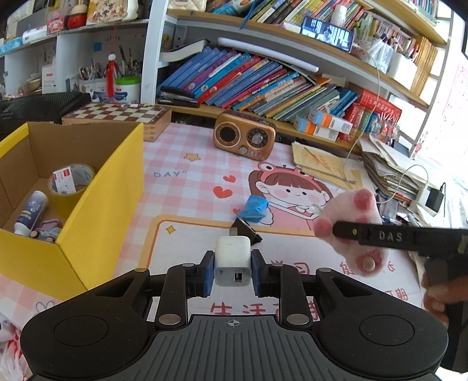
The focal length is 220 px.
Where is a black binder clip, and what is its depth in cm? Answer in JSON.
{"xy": [244, 229], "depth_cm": 29.7}
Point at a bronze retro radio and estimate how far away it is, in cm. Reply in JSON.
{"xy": [244, 138], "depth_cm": 46.0}
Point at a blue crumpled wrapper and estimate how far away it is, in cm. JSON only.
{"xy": [256, 207], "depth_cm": 32.6}
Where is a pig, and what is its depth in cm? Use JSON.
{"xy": [355, 214], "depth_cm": 20.5}
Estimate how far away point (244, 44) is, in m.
0.485
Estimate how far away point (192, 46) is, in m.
0.477
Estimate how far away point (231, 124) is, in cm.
44.6
